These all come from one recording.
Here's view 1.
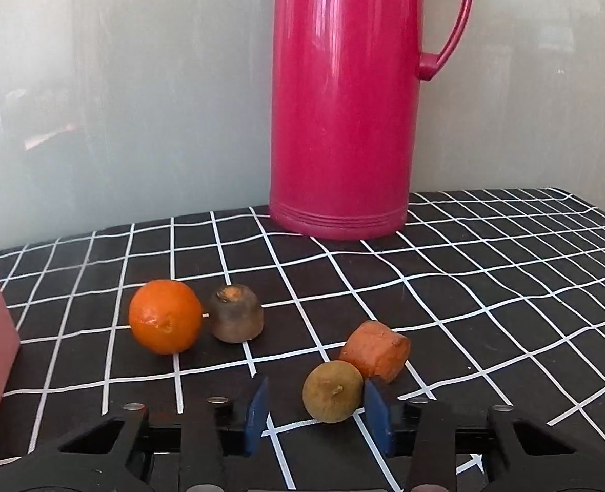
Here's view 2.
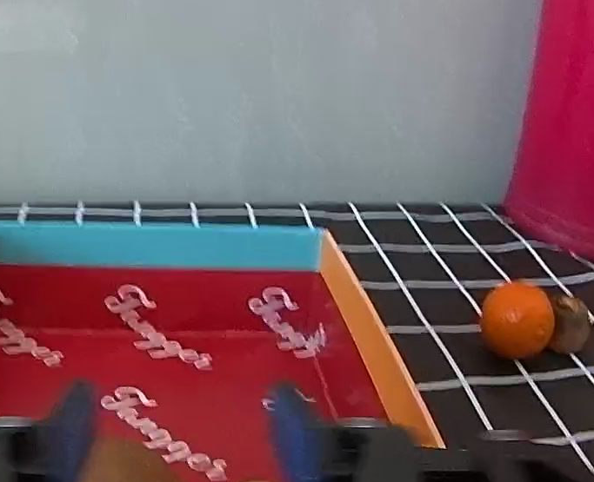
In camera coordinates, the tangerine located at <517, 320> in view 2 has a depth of 311 millimetres.
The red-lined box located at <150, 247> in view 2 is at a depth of 293 millimetres.
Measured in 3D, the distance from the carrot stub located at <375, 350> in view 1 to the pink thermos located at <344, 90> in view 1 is 204 millimetres.
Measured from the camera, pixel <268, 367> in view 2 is 299 millimetres away.
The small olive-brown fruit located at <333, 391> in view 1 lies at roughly 149 millimetres from the camera.
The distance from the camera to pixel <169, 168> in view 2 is 489 millimetres.
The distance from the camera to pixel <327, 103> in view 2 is 494 millimetres.
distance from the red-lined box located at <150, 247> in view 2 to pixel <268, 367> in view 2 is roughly 78 millimetres
